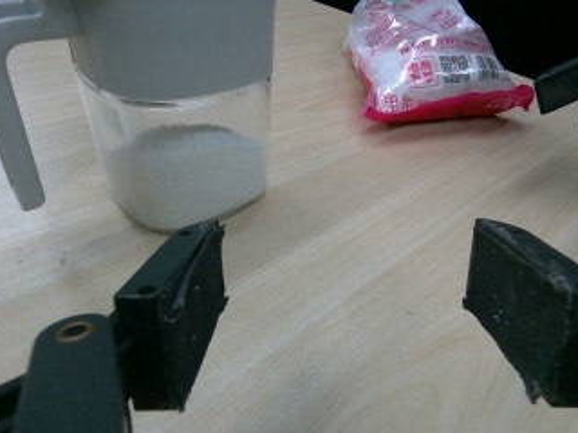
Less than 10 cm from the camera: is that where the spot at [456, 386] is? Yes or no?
no
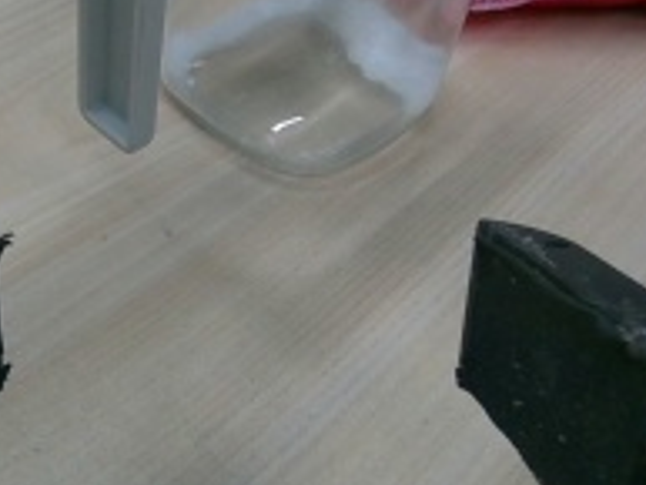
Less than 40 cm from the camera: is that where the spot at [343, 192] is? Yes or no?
yes
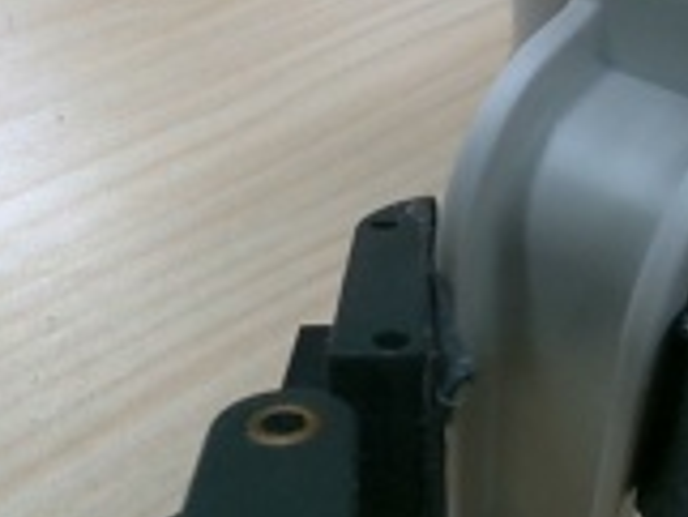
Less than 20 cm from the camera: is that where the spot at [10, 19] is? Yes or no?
no
